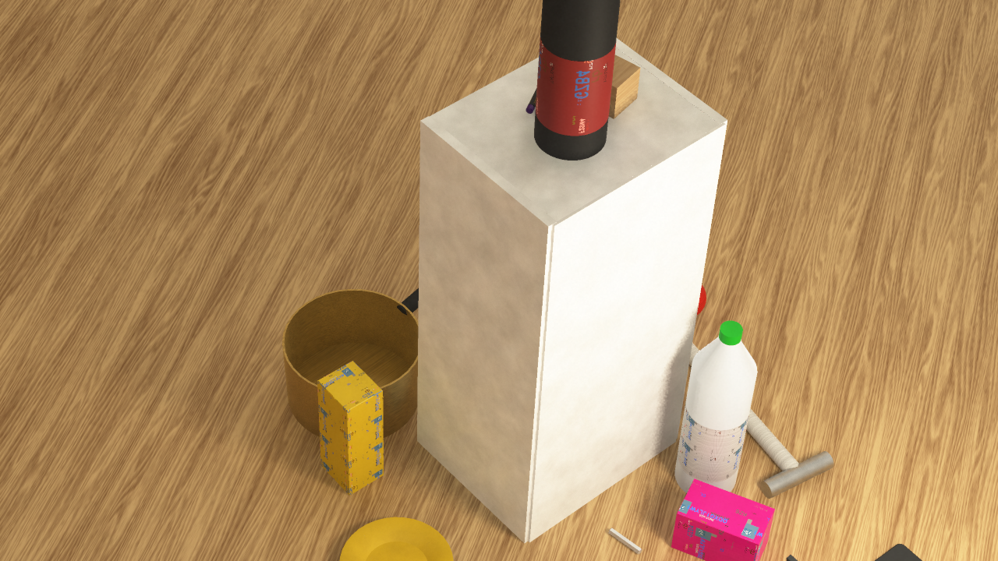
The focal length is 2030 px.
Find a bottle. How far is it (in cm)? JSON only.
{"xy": [716, 411], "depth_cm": 271.7}
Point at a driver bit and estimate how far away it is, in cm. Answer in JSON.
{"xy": [625, 541], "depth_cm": 279.1}
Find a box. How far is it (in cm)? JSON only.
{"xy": [351, 427], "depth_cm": 273.4}
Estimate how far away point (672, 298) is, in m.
2.655
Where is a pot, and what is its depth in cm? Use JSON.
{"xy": [356, 338], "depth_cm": 302.4}
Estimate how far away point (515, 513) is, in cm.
277.0
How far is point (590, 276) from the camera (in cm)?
247.3
